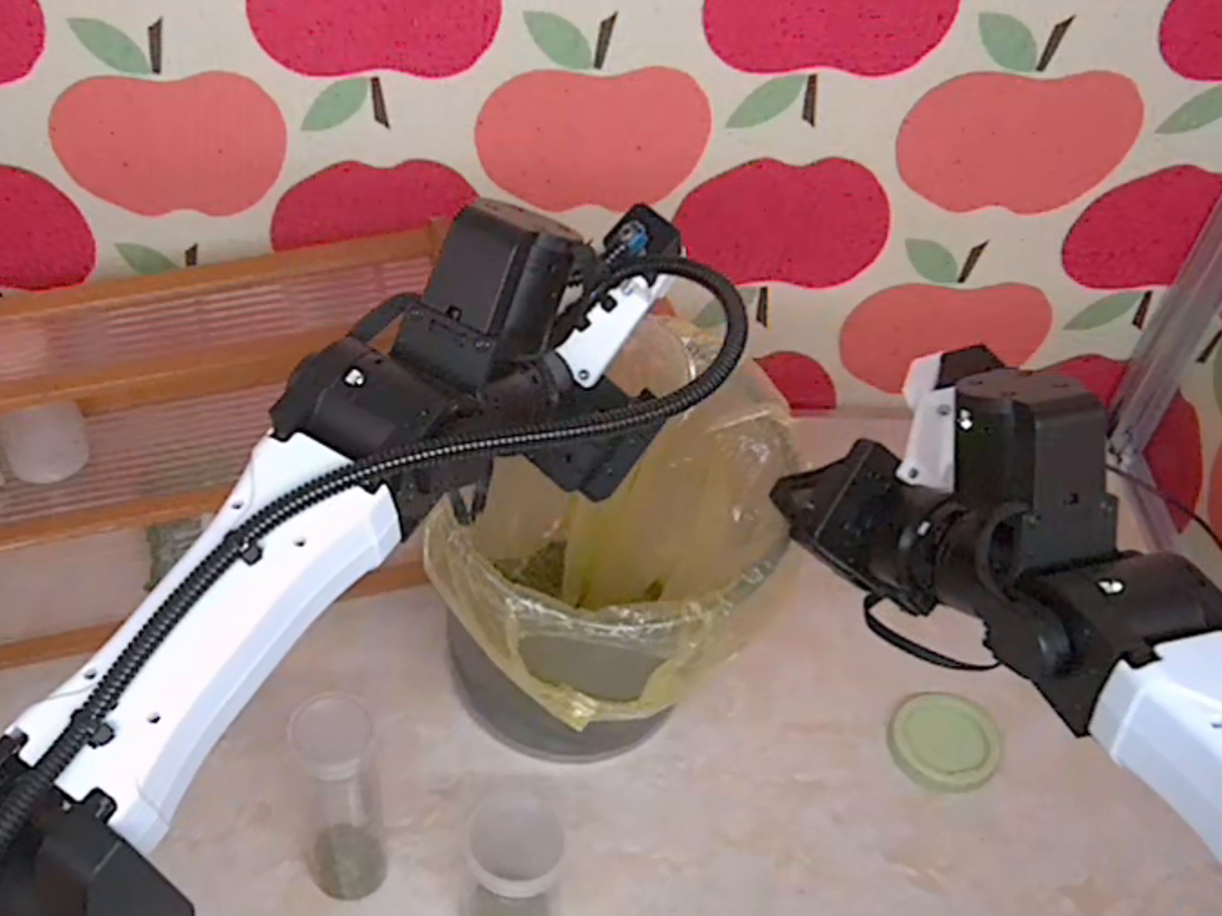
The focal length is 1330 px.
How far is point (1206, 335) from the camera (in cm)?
115.1
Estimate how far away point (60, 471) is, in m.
0.977
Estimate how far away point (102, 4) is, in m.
0.975
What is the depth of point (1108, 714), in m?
0.564
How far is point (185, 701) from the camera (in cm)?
51.9
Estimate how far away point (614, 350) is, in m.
0.705
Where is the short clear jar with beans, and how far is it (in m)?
(522, 839), 0.833 m
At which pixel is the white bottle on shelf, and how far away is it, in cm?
(49, 442), 96.8 cm
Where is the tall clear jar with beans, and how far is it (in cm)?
(352, 848), 93.2 cm
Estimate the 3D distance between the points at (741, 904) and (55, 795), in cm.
59.1
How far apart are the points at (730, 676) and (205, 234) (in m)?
0.570
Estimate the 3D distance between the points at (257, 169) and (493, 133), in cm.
19.1
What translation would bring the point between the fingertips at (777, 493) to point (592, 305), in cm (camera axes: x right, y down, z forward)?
-13.3, -9.2, -13.9
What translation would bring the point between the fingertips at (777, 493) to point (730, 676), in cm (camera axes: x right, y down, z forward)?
2.3, 13.7, 22.8
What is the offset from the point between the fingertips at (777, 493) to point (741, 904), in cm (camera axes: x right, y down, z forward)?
0.3, 28.6, 10.9
